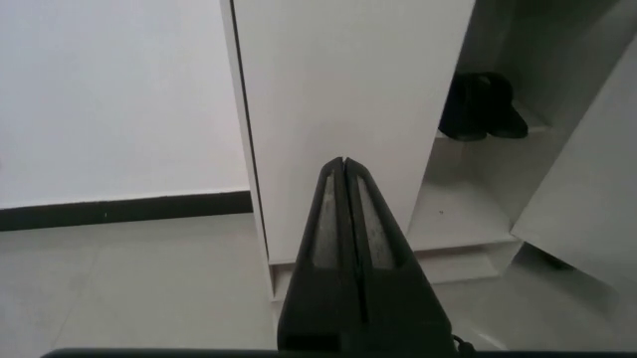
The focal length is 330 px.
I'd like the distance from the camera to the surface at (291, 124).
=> 388 millimetres.
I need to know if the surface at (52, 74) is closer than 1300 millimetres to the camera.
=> Yes.
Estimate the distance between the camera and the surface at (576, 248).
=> 572 millimetres.
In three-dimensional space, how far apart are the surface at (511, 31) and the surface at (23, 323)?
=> 1149 millimetres.
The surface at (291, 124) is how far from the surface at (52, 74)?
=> 526 millimetres.
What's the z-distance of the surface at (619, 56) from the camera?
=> 434 millimetres.
